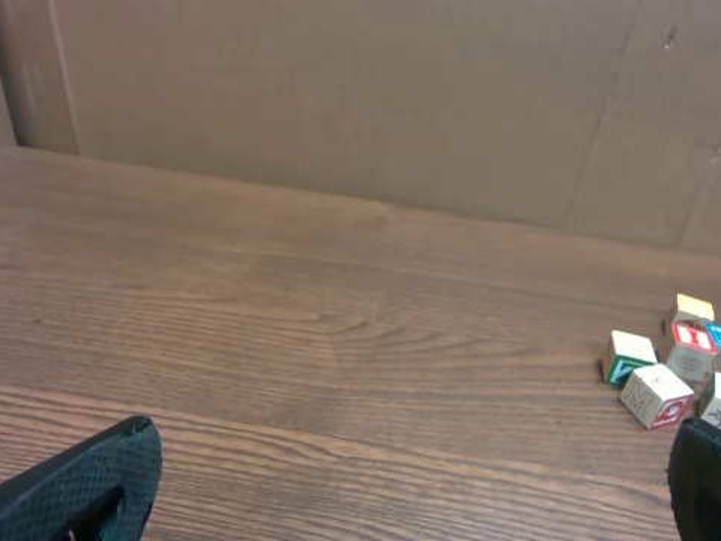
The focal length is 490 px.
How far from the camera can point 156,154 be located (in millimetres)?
656

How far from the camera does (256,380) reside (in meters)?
0.340

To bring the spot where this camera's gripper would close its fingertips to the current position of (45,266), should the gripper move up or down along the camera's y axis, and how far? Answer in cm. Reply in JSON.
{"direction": "up", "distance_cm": 3.7}

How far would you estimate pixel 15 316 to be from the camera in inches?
15.05

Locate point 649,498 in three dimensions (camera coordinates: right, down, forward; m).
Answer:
(0.173, 0.136, 0.274)

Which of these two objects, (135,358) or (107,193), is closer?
(135,358)

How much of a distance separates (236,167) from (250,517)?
1.568ft

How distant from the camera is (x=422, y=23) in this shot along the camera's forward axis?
518 millimetres

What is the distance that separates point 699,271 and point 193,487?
566 mm

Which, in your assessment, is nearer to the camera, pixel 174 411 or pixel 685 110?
pixel 174 411

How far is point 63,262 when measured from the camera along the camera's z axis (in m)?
0.448

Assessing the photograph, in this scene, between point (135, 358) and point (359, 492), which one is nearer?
point (359, 492)

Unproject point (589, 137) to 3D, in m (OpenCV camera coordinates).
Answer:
(0.264, -0.154, 0.539)

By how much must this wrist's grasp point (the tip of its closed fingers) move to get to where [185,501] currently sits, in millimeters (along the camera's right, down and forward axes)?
(-99, 86, 167)

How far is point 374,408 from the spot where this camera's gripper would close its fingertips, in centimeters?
23.7

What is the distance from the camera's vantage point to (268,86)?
586 millimetres

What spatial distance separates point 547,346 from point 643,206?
0.959ft

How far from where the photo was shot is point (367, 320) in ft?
1.339

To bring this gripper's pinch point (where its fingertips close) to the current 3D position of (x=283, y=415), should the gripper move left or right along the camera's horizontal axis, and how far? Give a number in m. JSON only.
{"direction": "left", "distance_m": 0.056}

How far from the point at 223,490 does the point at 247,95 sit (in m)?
0.467

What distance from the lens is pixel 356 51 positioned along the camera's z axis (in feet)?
1.793

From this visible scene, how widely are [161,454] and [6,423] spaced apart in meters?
0.271

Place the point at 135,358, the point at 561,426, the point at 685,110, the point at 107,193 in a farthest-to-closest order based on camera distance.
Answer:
the point at 107,193, the point at 685,110, the point at 135,358, the point at 561,426

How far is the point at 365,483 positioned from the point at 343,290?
0.197 m

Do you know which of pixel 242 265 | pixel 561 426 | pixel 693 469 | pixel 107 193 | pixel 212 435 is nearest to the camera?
pixel 693 469

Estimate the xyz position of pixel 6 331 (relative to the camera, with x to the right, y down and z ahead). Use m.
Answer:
(-0.249, 0.043, 0.367)

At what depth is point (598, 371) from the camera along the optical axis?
1.217ft
